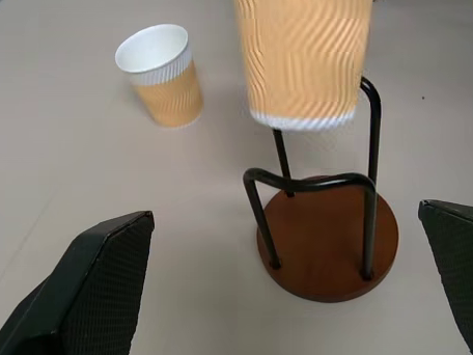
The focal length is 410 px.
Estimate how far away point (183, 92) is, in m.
0.390
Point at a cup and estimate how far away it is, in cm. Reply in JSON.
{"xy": [162, 85], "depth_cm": 37.4}
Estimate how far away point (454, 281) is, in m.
0.089
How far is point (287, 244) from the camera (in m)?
0.304
